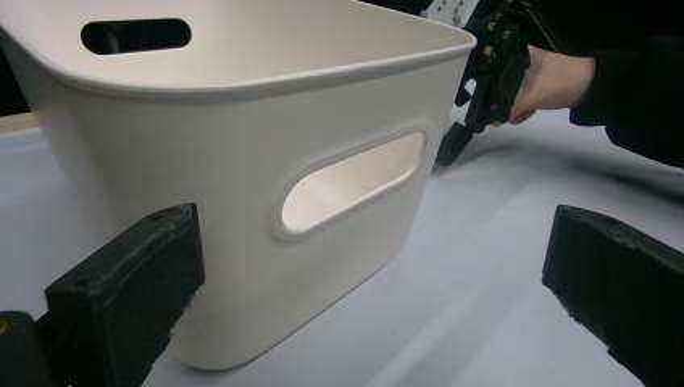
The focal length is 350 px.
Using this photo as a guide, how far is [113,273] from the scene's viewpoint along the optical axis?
59 mm

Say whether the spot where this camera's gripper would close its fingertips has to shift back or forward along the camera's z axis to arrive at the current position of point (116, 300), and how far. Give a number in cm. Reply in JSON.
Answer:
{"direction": "back", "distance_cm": 5.5}

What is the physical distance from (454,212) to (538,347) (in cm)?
12.6

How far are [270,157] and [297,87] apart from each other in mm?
24

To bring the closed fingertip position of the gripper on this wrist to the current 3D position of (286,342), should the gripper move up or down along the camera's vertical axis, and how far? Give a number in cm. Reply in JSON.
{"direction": "down", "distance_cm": 7.5}

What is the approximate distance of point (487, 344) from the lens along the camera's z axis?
203mm

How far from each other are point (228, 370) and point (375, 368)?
0.08m

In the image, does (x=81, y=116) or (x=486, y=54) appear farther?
(x=486, y=54)

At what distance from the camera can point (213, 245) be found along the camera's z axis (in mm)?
121

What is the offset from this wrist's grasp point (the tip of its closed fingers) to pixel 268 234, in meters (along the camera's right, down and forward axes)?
(-0.038, 0.008, 0.021)

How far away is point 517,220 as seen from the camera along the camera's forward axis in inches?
11.94

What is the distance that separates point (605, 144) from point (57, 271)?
581mm

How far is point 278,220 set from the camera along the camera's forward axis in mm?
133

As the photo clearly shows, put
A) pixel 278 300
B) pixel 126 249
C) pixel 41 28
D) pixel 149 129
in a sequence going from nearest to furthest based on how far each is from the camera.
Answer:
1. pixel 126 249
2. pixel 149 129
3. pixel 278 300
4. pixel 41 28

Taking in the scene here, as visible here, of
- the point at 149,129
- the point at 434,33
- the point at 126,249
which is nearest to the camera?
the point at 126,249

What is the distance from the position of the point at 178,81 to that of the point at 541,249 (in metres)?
0.34

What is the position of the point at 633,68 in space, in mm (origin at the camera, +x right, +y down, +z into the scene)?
(277, -119, 330)

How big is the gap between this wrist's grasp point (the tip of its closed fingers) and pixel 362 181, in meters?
0.16

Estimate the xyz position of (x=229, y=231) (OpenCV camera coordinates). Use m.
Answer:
(-0.039, 0.013, 0.120)

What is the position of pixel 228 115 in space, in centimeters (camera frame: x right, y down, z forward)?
(-3.2, -2.2, 9.7)

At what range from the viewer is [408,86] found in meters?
0.15

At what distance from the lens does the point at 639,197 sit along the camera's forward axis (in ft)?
1.16

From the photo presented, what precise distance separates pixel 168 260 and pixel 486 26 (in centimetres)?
30.7

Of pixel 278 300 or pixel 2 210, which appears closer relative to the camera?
pixel 278 300

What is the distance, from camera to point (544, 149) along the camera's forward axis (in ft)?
1.39

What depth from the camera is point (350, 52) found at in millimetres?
246

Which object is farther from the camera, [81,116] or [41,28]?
[41,28]
